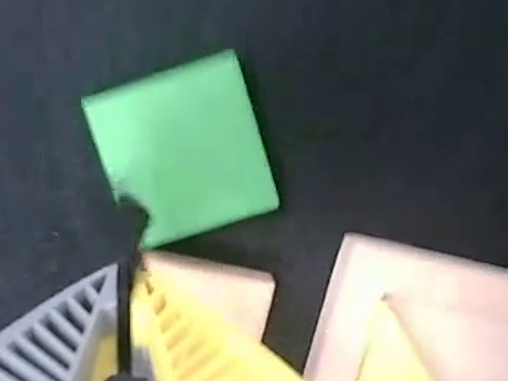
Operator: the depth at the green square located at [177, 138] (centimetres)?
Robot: 14.3 cm
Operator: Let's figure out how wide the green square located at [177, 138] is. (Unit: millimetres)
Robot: 34 mm
